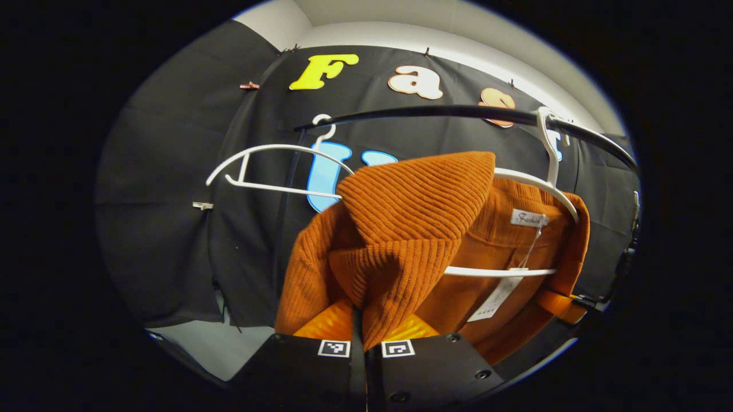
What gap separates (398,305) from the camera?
0.238ft

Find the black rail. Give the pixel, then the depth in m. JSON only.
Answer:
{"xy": [434, 111], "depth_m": 0.171}

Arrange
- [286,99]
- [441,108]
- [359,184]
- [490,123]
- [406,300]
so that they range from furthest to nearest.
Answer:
[286,99] → [490,123] → [441,108] → [359,184] → [406,300]

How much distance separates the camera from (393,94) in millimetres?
609

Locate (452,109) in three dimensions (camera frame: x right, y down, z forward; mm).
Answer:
(93, -121, 154)

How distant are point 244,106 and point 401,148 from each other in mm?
863

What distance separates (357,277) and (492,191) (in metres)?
0.12

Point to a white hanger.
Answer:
(538, 182)

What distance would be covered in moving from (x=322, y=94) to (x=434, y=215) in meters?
0.83

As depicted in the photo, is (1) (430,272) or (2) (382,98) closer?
(1) (430,272)

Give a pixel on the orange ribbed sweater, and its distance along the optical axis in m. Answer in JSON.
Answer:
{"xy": [401, 229], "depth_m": 0.081}

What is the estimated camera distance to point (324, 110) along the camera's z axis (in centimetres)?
64.2

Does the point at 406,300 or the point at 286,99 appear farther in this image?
the point at 286,99

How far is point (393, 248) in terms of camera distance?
0.08 metres

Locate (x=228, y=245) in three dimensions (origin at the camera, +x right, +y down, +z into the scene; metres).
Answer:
(-0.694, 0.207, 0.710)

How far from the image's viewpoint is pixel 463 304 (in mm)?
130

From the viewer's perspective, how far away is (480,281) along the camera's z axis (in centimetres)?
12.6

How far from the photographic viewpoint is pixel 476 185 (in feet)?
0.26

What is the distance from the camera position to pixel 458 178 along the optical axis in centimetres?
8.2

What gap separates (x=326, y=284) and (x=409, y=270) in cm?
6.1
